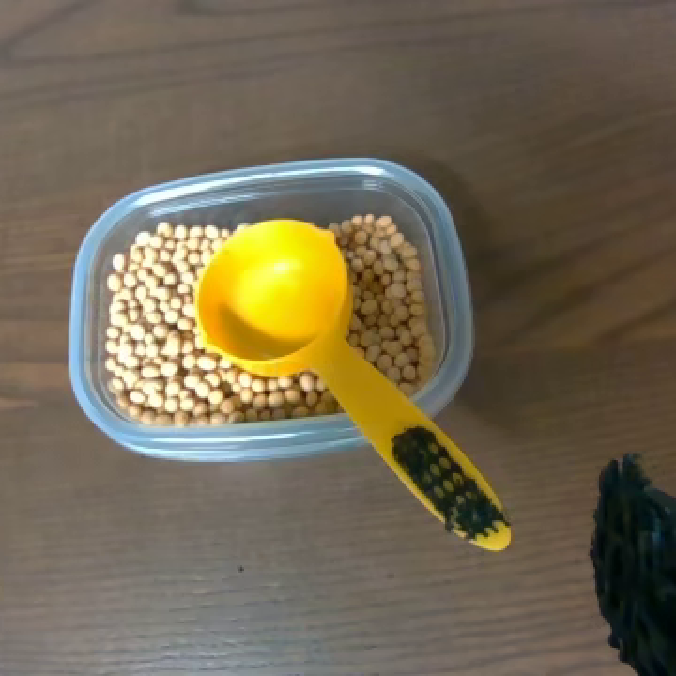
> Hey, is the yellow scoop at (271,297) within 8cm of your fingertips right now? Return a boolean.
False
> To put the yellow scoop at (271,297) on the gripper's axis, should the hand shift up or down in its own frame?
Down
